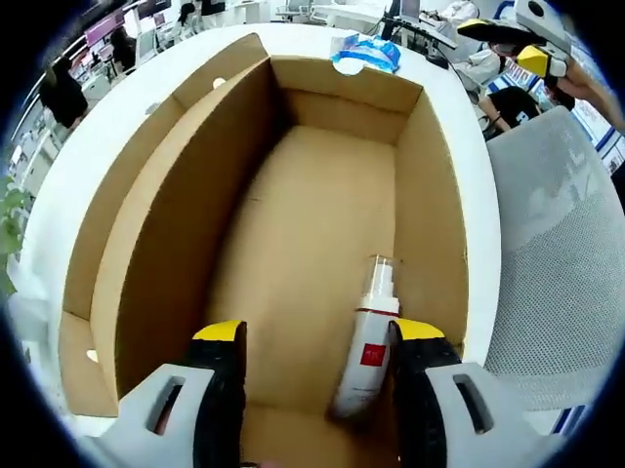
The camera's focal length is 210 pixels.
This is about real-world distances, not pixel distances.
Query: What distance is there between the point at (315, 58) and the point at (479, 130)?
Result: I get 367 millimetres.
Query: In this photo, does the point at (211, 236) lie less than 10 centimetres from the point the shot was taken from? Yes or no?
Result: no
